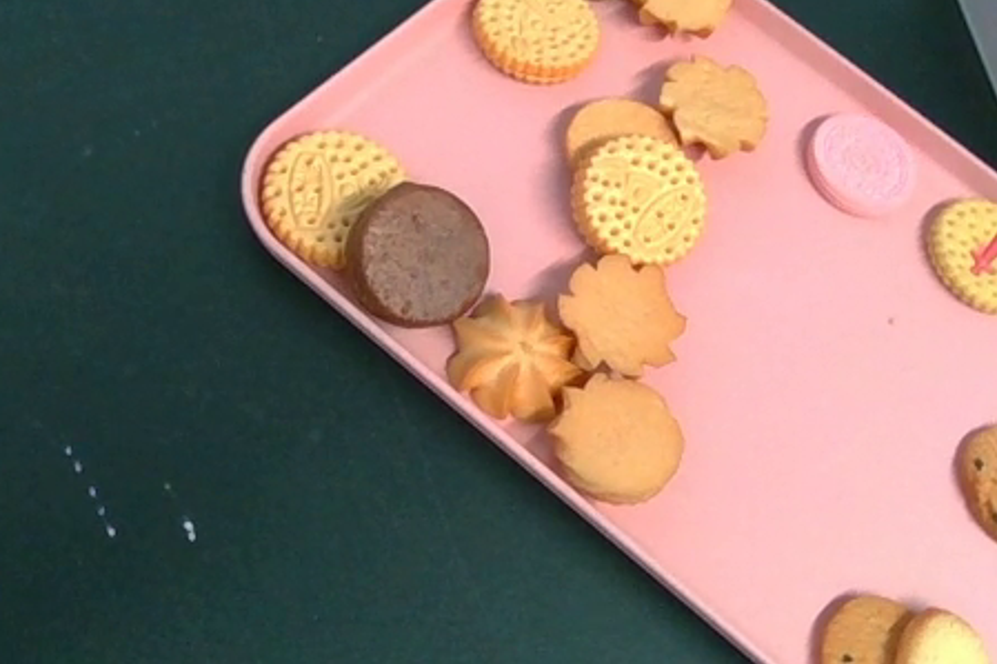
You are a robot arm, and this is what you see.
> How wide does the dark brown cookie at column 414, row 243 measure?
44 millimeters
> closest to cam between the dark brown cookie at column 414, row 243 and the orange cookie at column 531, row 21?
The dark brown cookie
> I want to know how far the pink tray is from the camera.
334 millimeters
